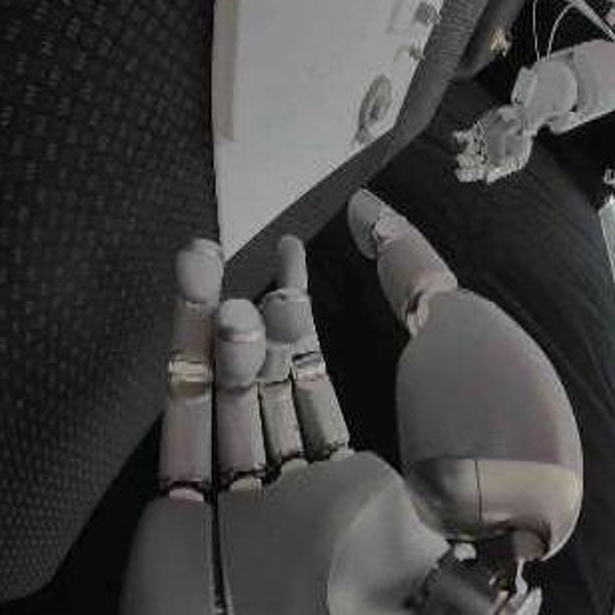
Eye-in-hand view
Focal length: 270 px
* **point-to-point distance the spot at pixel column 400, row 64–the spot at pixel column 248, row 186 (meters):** 0.273
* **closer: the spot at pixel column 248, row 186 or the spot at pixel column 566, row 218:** spot at pixel column 248, row 186
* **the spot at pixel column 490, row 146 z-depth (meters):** 0.369
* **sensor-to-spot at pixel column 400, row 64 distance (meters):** 0.304
